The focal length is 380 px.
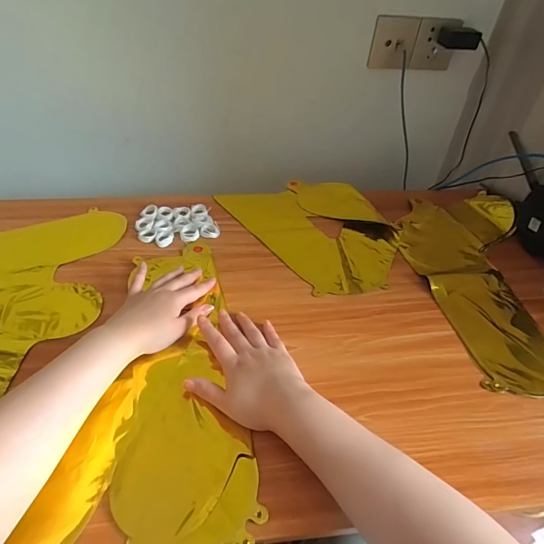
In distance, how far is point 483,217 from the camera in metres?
0.681

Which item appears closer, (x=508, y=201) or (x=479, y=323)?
(x=479, y=323)

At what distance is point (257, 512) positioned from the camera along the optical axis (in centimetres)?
35.5

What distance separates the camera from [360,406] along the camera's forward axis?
0.439 meters

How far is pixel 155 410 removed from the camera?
0.421 meters

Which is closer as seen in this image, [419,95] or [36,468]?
[36,468]

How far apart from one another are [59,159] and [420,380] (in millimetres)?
894

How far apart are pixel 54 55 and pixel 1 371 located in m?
0.716

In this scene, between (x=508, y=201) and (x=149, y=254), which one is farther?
(x=508, y=201)

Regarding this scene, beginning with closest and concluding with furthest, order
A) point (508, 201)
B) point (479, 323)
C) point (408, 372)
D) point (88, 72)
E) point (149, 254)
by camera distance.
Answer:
1. point (408, 372)
2. point (479, 323)
3. point (149, 254)
4. point (508, 201)
5. point (88, 72)

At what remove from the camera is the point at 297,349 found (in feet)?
1.607

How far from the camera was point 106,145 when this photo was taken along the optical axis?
0.916 metres

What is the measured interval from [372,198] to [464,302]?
0.909 ft

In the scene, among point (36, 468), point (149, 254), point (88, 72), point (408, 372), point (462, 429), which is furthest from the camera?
point (88, 72)

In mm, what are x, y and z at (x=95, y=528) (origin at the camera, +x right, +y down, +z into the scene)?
(-157, 227, 340)

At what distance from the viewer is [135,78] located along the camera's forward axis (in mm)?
887

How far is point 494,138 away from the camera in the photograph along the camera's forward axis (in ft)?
2.477

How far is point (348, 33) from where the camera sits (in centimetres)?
76.9

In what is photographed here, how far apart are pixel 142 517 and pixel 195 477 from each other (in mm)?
54

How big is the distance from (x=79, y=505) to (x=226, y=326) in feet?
0.774

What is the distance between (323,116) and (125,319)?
0.637 metres

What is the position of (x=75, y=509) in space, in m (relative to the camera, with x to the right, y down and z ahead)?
(-0.186, 0.224, 0.362)

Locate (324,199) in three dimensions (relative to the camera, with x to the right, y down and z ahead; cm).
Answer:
(10.0, -13.7, 73.0)
